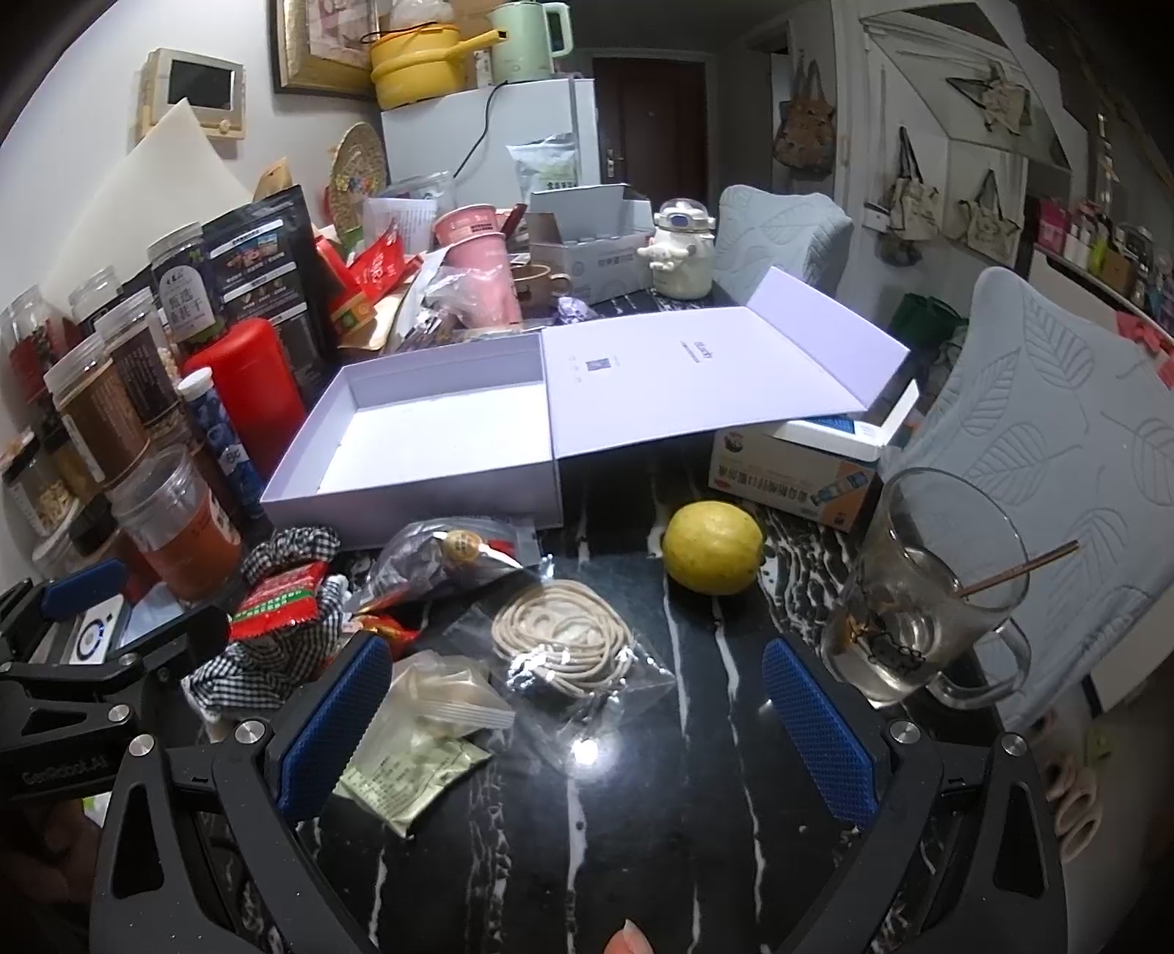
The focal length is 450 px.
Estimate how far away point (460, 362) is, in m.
0.448
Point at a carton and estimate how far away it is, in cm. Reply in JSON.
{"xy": [793, 470], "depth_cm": 28.7}
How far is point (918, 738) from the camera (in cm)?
5.8
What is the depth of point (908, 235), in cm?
129.0
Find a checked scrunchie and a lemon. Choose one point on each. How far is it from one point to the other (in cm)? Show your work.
Checked scrunchie: at (290, 547), depth ≈ 26.7 cm
Lemon: at (712, 547), depth ≈ 23.4 cm
Offset across the image ≈ 27.1 cm
Depth offset = 26.7 - 23.4 = 3.3 cm
Straight-line distance = √(offset across the image² + depth offset²) = √(27.1² + 3.3²) = 27.3 cm
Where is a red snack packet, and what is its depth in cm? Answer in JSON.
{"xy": [279, 595], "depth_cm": 19.9}
